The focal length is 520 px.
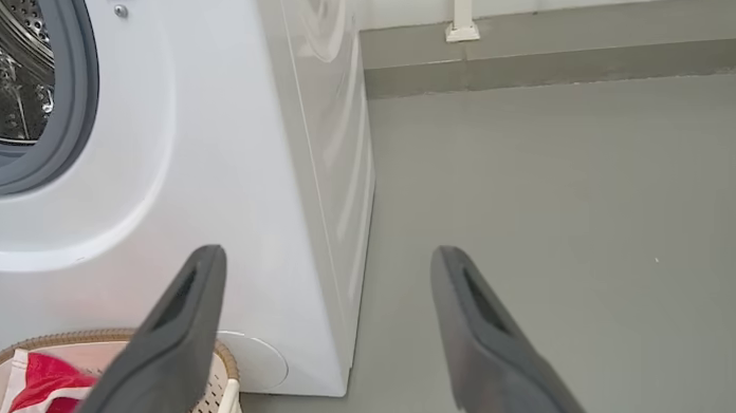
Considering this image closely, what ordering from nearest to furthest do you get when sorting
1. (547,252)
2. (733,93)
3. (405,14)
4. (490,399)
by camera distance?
1. (490,399)
2. (547,252)
3. (733,93)
4. (405,14)

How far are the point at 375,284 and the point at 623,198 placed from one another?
40.9cm

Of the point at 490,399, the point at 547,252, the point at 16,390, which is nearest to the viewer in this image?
the point at 490,399

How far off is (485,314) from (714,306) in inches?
26.98

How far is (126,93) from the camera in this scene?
0.38 metres

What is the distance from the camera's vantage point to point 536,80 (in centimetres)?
115.5

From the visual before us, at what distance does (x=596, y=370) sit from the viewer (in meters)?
0.59

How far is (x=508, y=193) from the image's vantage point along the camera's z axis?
87.0 centimetres

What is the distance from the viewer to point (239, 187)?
0.40 metres

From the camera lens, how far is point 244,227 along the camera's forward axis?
0.42m

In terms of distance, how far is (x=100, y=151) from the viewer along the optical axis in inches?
16.06

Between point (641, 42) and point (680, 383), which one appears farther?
point (641, 42)

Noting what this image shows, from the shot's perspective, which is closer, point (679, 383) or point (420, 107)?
point (679, 383)

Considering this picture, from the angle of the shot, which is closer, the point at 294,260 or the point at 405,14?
the point at 294,260

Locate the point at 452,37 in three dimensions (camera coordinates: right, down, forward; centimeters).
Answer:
(18.9, -38.9, 123.1)

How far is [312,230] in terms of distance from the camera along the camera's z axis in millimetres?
432

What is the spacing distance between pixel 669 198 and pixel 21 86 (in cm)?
96.5

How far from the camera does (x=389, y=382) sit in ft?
1.97

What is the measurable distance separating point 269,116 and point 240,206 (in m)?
0.09

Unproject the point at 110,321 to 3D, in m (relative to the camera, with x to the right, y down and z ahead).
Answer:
(-0.267, 0.120, 0.509)

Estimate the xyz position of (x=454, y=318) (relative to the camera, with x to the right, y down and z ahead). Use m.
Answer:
(0.015, 0.020, 0.094)

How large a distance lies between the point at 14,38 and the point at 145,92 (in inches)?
21.18

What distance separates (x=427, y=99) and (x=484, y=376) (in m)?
1.13
